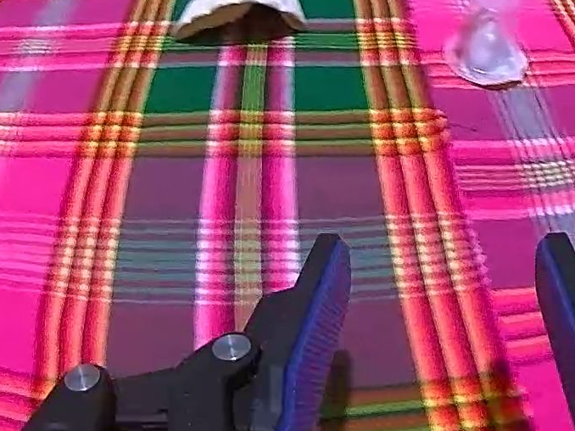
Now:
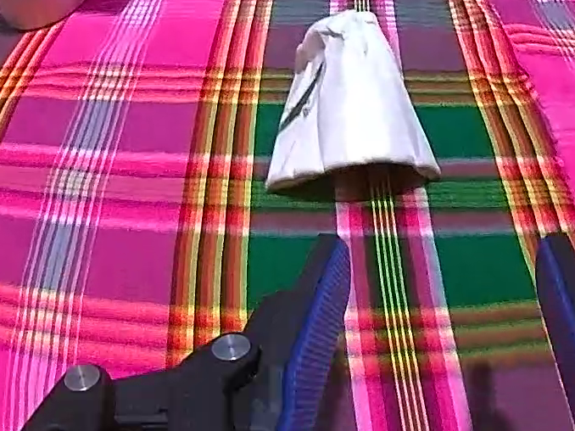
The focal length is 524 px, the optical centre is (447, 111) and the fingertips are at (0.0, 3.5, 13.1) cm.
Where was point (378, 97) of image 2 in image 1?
out of view
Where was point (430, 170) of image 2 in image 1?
[295, 18]
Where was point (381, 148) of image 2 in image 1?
out of view
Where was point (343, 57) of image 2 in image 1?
out of view
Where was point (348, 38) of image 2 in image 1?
out of view
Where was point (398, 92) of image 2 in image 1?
out of view
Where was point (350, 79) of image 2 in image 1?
out of view
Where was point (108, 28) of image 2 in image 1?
out of view
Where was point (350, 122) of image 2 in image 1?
out of view
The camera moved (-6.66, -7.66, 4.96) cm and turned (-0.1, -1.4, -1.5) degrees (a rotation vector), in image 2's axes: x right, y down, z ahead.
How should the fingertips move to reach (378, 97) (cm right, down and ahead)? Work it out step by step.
Same point in image 1: out of view, so can't triangulate
Depth by eye ≈ 21.5 cm
Right of the camera = (x - centre x) × depth / focal length = (378 - 447) × 21.5 / 524 = -2.8 cm
Down from the camera = (y - centre y) × depth / focal length = (97 - 111) × 21.5 / 524 = -0.6 cm
Offset = (right, down, depth) - fingertips = (-2.8, -0.6, 21.5) - (0.0, 3.5, 13.1) = (-2.8, -4.1, 8.4) cm
Between the fingers? no
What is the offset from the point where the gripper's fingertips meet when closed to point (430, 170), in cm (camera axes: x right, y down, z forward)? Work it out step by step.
Same point in image 1: (295, 18)
Lens distortion: small
With the camera's turn undone = (295, 18) rotated by (0.1, 1.4, 1.5) degrees = (311, 14)
Disparity in y = 14 - 170 = -156 px
Pixels from centre = 14 - 111 = -97 px
Depth = (focal length × move down - pixels from centre × move ahead) / disparity = (524 × (-7.66) - (-97) × 4.96) / (-156) = (-4013.84 - (-481.12)) / (-156) = -3532.72 / (-156) = 22.6 cm
Right of the camera = (x - centre x) × depth / focal length = (430 - 447) × 22.6 / 524 = -0.7 cm
Down from the camera = (y - centre y) × depth / focal length = (170 - 111) × 22.6 / 524 = 2.5 cm
Offset = (right, down, depth) - fingertips = (-0.7, 2.5, 22.6) - (0.0, 3.5, 13.1) = (-0.7, -1.0, 9.5) cm
Between the fingers? no
